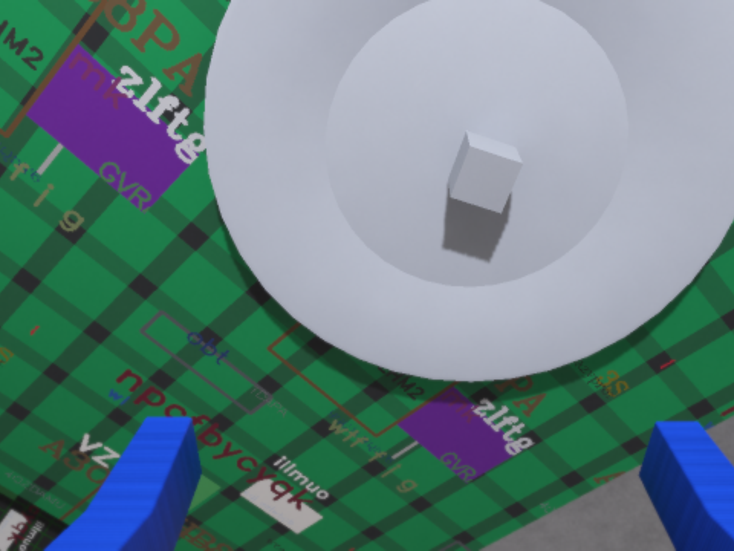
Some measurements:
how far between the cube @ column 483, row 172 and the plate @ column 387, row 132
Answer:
5.1 cm
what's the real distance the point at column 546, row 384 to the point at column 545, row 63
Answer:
18.4 cm
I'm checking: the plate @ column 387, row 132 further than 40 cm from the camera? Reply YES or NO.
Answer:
NO
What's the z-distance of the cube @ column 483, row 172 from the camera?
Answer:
25.0 cm
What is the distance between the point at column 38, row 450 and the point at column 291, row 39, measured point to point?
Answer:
32.7 cm
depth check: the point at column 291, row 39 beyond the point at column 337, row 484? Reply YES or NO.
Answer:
NO
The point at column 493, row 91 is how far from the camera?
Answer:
25.7 cm
